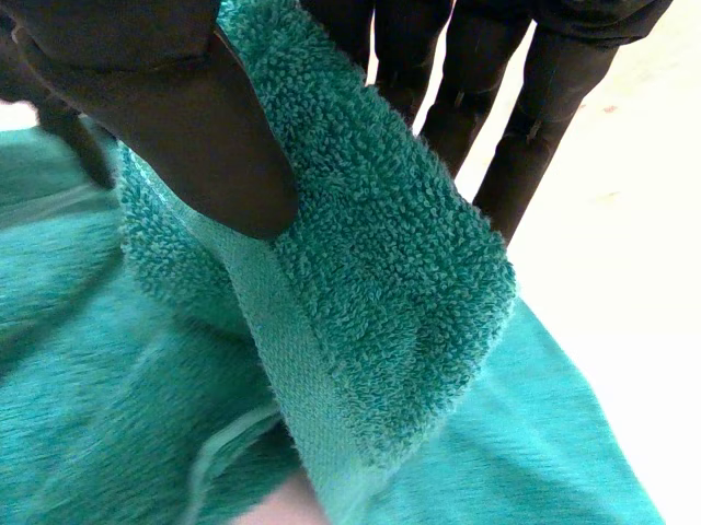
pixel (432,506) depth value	19.0 cm
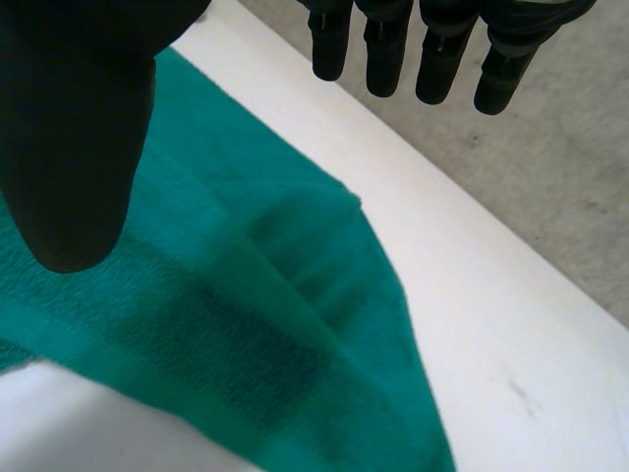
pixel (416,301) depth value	34.2 cm
